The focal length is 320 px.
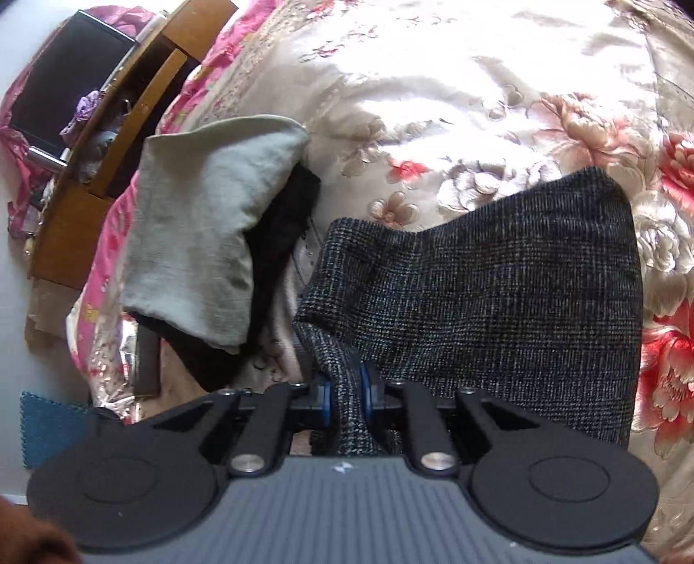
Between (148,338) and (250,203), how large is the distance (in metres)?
0.305

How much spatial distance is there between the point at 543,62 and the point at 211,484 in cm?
38.7

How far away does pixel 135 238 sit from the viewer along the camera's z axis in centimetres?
29.6

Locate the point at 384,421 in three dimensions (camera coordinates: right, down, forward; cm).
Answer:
(1.2, 3.9, 9.0)

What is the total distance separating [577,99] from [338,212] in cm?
25.6

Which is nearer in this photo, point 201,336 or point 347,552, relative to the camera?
point 347,552

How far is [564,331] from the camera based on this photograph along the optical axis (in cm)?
13.5

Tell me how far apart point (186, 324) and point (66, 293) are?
48.31 inches

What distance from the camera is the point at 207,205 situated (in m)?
0.262

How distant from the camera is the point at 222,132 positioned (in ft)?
0.916

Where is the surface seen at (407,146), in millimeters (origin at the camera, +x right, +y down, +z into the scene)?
(57, -126, 258)

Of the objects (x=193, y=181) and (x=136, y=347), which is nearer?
(x=193, y=181)

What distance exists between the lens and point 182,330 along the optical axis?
0.831 ft

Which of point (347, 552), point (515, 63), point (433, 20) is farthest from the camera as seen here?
point (433, 20)

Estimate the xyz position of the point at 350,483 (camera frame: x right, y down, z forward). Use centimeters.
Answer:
(0.2, 3.5, 5.2)

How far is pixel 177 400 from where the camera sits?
0.337m

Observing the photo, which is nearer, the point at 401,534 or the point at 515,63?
the point at 401,534

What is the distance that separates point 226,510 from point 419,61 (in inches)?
15.26

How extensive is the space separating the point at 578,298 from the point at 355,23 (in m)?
0.451

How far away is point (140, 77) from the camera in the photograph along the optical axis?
0.866 metres

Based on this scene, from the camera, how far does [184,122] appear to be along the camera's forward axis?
551 millimetres

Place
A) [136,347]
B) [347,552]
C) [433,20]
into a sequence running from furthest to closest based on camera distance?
[136,347]
[433,20]
[347,552]

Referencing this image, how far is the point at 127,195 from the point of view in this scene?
0.556 meters
